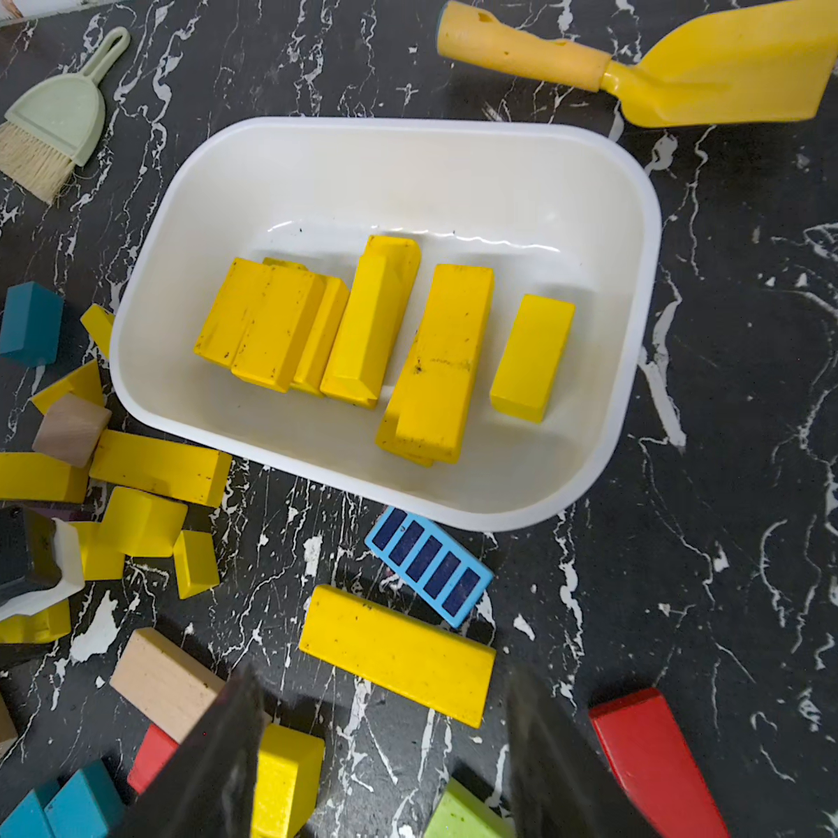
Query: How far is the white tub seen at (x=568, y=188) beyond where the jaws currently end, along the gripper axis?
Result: 17.6 centimetres.
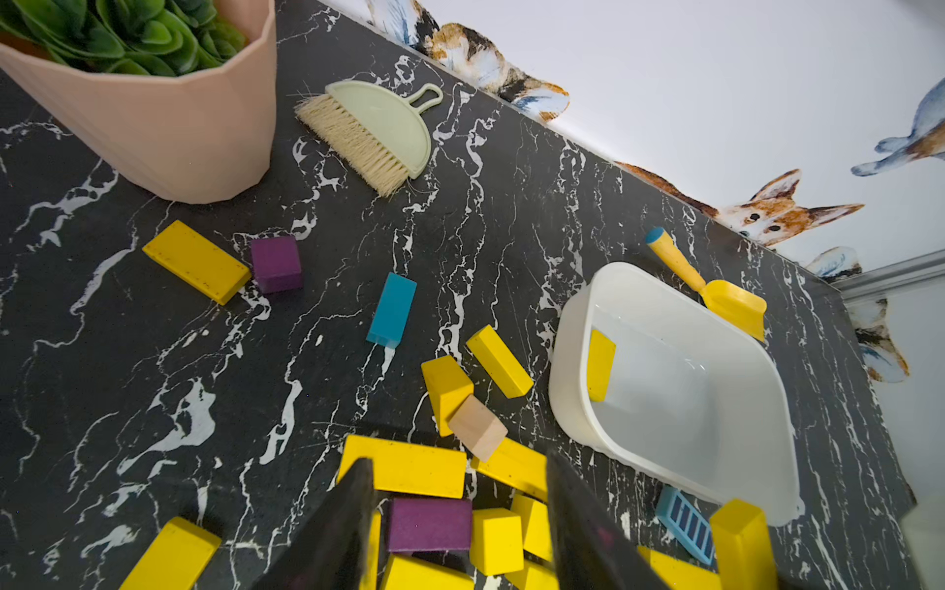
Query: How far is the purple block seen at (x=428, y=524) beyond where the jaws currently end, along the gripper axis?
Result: 7.1 centimetres.
